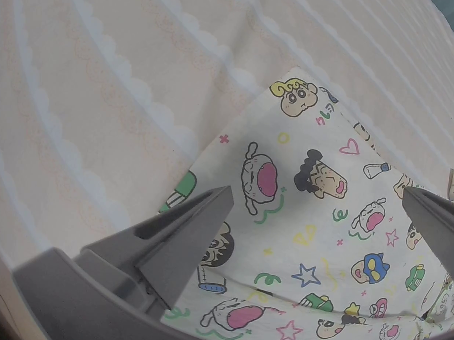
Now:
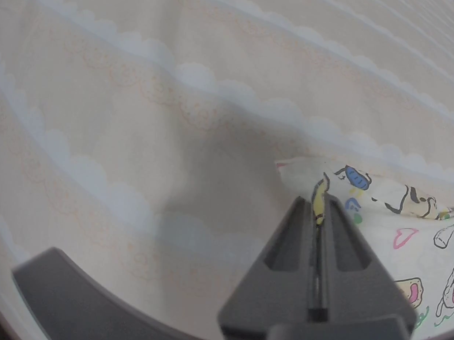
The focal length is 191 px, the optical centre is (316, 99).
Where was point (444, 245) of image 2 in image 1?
[370, 177]
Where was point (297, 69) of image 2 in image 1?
[318, 43]
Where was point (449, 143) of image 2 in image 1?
[396, 127]
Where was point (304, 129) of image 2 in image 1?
[312, 69]
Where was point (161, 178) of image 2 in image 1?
[244, 56]
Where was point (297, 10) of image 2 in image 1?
[329, 15]
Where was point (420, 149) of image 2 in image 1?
[372, 115]
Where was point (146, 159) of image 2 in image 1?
[240, 46]
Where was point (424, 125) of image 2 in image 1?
[380, 106]
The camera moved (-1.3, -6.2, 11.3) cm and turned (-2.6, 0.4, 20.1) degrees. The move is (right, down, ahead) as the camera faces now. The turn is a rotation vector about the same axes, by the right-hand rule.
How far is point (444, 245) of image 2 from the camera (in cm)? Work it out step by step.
In image 1: (370, 177)
Lens distortion: too large to triangulate
Estimated depth ≈ 10.8 cm
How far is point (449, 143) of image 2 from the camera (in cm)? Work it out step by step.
In image 1: (396, 127)
Lens distortion: too large to triangulate
Estimated depth ≈ 17.8 cm
